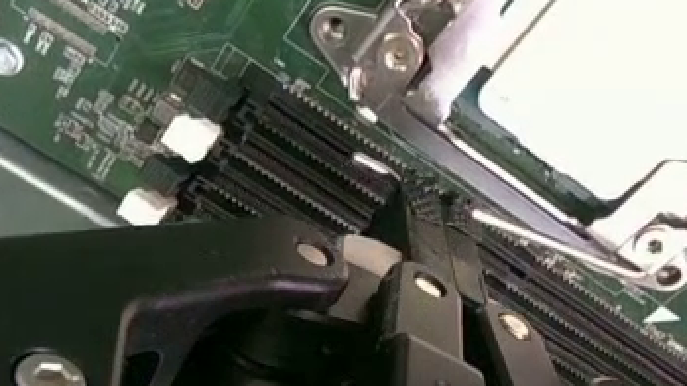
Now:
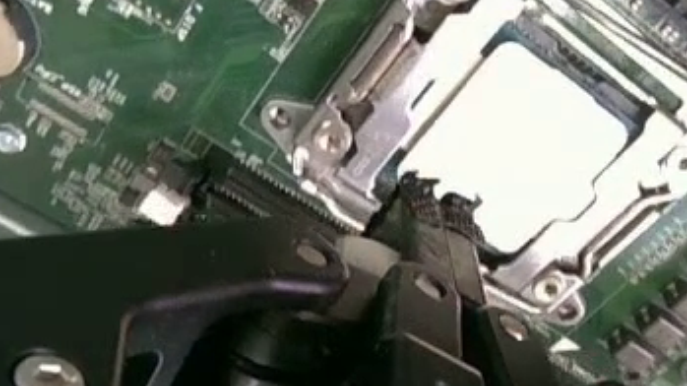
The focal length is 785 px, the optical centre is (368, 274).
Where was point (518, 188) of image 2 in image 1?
[628, 117]
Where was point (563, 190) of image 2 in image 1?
[681, 122]
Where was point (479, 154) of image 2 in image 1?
[577, 78]
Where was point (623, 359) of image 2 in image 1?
out of view
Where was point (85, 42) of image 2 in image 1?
out of view
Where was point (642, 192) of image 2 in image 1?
out of view
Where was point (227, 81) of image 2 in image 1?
out of view
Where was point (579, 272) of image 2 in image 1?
out of view
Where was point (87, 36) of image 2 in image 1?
out of view
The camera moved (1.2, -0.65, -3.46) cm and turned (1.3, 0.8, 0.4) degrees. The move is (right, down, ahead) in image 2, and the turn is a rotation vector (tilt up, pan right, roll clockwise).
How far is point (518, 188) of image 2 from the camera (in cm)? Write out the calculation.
Same point in image 1: (628, 117)
Lens distortion: small
Without the rotation = (628, 117) rotated by (-1.3, -0.8, -0.4) degrees = (614, 134)
Disparity in x = 614 - 518 = 96 px
Pixels from centre = 614 - 368 = 246 px
Depth = (focal length · move right - pixels from centre · move ahead) / disparity = (785 · 1.2 - 246 · (-3.46)) / 96 = (942 - (-851.16)) / 96 = 1793.16 / 96 = 18.7 cm
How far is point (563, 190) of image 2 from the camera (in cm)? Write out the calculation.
Same point in image 1: (681, 122)
Lens distortion: small
Without the rotation = (681, 122) rotated by (-1.3, -0.8, -0.4) degrees = (666, 139)
Disparity in x = 666 - 563 = 103 px
Pixels from centre = 666 - 368 = 298 px
Depth = (focal length · move right - pixels from centre · move ahead) / disparity = (785 · 1.2 - 298 · (-3.46)) / 103 = (942 - (-1031.08)) / 103 = 1973.08 / 103 = 19.2 cm
